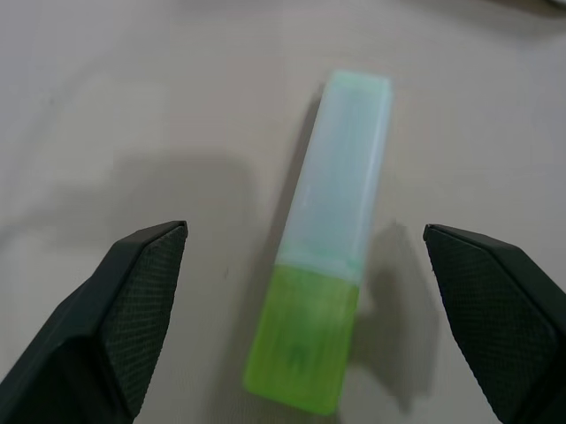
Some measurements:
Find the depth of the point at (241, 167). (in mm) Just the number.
131
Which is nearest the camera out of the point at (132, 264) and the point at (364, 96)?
point at (132, 264)
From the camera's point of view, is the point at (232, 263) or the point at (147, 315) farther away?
point at (232, 263)
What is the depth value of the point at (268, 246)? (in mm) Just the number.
118
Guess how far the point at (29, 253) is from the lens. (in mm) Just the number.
123
